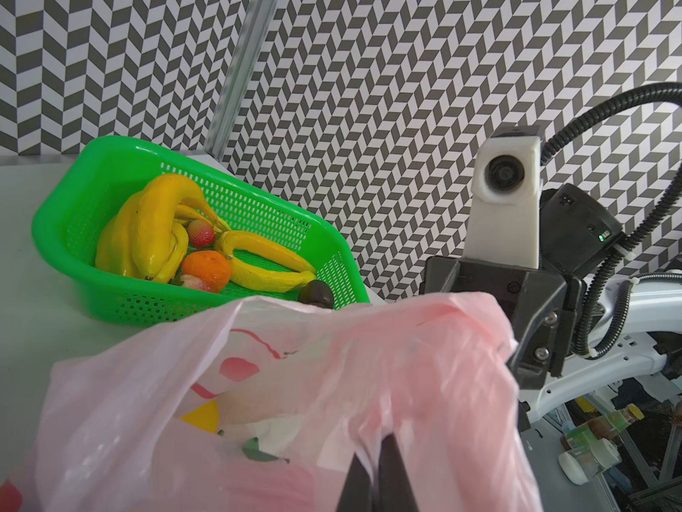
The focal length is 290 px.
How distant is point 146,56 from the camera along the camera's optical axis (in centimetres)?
52.6

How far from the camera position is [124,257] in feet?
1.072

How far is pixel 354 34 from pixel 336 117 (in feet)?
0.467

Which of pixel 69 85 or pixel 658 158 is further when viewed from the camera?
pixel 658 158

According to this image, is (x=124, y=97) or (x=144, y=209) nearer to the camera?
(x=144, y=209)

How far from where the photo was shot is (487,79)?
0.552m

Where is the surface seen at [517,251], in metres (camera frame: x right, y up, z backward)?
(0.118, 0.003, -0.182)

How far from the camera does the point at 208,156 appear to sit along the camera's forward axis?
27.56 inches

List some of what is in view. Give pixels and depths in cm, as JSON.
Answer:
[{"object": "green basket", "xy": [61, 248], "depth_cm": 26.8}]

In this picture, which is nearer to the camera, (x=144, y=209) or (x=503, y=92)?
(x=144, y=209)

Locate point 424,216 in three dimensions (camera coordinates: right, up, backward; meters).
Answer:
(0.204, 0.085, -0.670)

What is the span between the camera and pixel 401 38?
0.580 m

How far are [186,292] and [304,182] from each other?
19.18 inches

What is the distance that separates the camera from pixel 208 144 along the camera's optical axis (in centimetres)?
75.3

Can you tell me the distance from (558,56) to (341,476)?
0.699 m

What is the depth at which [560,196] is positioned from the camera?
0.725 ft

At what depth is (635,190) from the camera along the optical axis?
0.523m

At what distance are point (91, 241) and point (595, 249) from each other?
1.649 ft
